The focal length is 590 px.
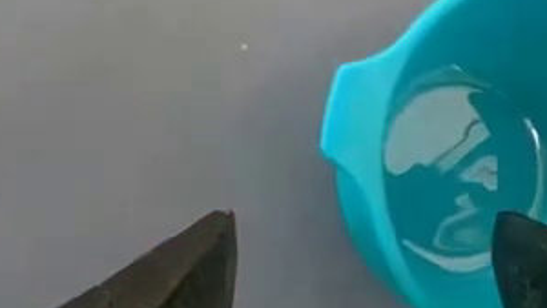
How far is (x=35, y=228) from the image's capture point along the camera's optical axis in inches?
4.73

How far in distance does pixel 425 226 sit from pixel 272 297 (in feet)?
0.12

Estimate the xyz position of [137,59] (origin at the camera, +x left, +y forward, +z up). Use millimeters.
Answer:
(28, 124, 20)

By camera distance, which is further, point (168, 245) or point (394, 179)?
point (394, 179)

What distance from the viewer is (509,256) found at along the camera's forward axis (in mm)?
96

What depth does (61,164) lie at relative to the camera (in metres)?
0.12

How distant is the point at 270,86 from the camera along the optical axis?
0.13 meters

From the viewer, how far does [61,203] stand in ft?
0.40

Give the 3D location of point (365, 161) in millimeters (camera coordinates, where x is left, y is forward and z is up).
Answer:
(-15, 92, -1)

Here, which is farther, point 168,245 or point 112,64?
point 112,64

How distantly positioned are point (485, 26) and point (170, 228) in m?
0.08

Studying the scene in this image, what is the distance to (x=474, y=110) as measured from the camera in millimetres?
134

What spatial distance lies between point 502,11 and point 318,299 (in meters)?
0.07

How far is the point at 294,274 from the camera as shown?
129mm

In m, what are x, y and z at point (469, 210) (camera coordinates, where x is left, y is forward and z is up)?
(-0.045, 0.134, -0.013)

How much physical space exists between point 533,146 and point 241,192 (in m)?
0.07

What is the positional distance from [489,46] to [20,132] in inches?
3.86

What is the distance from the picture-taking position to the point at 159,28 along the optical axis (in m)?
0.12

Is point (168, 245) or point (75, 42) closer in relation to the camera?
point (168, 245)

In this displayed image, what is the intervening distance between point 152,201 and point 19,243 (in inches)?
1.04

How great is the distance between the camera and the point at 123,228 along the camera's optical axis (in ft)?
0.40
